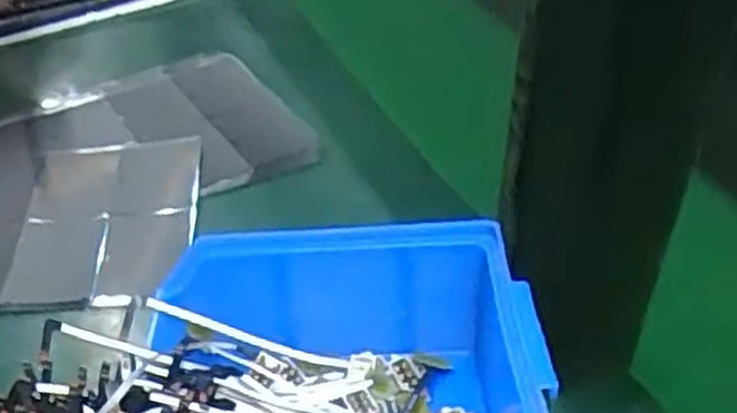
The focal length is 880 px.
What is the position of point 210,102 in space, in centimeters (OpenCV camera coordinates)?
(-10.3, -6.6, 56.6)

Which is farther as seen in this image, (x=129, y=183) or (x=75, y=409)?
(x=129, y=183)

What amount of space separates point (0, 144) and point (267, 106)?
0.168m

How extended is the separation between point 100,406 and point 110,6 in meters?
0.475

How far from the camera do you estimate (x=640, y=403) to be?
35.2 cm

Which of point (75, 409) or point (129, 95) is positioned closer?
point (75, 409)

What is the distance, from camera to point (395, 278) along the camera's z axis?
0.352m

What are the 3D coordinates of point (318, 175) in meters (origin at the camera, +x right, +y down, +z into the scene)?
(-0.029, -0.017, 0.494)

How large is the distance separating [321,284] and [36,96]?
1.035 ft

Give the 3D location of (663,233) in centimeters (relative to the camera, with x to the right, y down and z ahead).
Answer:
(10.2, 1.0, 32.6)

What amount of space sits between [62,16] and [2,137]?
187mm

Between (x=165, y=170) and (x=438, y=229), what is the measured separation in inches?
8.17

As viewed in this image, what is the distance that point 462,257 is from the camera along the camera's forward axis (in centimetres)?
34.7

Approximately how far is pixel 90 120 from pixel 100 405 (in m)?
0.293

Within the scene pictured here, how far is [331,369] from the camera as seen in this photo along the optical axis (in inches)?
14.14

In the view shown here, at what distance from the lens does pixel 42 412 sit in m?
0.272

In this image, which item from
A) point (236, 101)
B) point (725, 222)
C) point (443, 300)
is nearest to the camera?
point (443, 300)

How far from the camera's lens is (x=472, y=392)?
0.356 metres

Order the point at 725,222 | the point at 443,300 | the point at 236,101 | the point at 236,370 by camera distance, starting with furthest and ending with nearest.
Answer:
1. the point at 236,101
2. the point at 725,222
3. the point at 443,300
4. the point at 236,370

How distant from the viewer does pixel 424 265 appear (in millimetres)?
349

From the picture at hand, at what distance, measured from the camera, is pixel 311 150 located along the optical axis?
0.517 m

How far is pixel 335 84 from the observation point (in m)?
0.588

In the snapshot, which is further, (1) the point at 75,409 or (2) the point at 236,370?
(2) the point at 236,370
